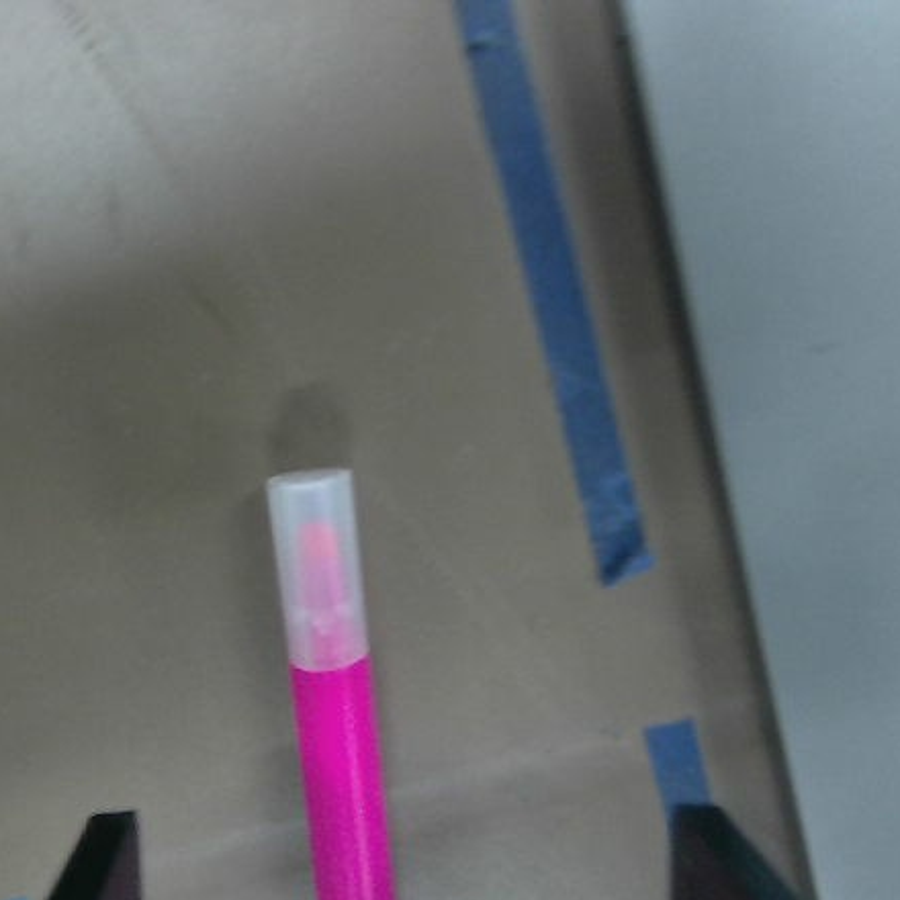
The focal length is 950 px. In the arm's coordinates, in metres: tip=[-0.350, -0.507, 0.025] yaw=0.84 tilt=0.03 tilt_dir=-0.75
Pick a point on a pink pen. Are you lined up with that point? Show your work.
Pink pen: pixel (342, 776)
Where the gripper would land: (390, 763)
Offset right in the picture ≈ -0.010 m
Offset up in the picture ≈ 0.001 m
Picture right, in the arm's axes = (cos(yaw), sin(yaw)) = (cos(0.84), sin(0.84)) = (0.667, 0.745)
Picture up, in the arm's axes = (-sin(yaw), cos(yaw)) = (-0.745, 0.667)
Move = offset right × picture right + offset up × picture up = -0.010 × (0.667, 0.745) + 0.001 × (-0.745, 0.667) = (-0.007, -0.007) m
Goal = tip + move = (-0.350, -0.507) + (-0.007, -0.007) = (-0.357, -0.514) m
Length of the move = √((-0.007)² + (-0.007)²) = 0.010 m
Lined up (within 0.02 m)? 0.010 < 0.02, so yes
